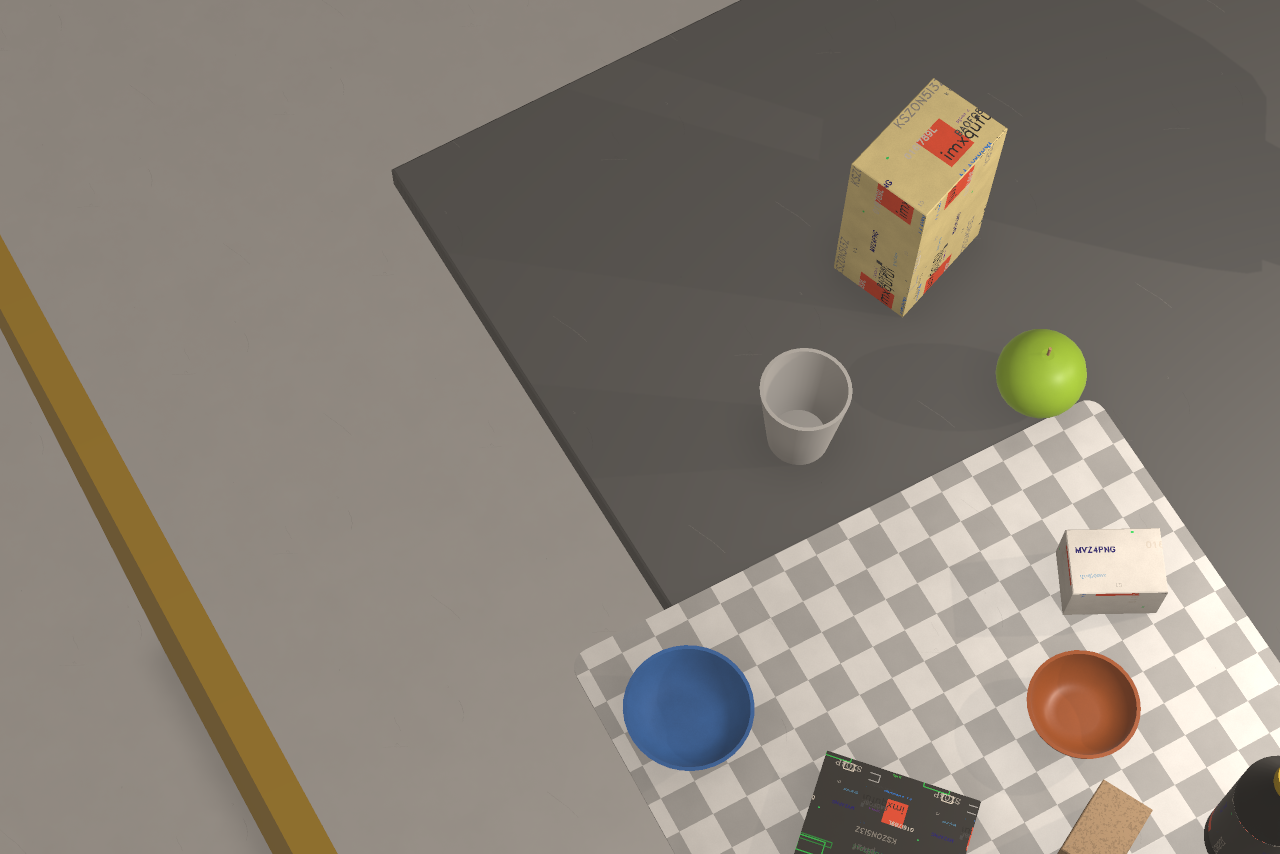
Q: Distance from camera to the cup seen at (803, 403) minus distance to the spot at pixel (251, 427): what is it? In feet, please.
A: -2.6
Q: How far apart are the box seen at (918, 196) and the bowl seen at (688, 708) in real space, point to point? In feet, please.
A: 1.4
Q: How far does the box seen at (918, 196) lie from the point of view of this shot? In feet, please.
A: 5.8
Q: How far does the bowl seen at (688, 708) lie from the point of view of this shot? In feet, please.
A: 5.8
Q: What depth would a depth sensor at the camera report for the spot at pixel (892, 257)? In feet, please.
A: 6.1
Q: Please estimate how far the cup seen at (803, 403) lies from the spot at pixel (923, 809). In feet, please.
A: 1.1
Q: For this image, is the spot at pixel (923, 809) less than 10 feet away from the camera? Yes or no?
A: yes
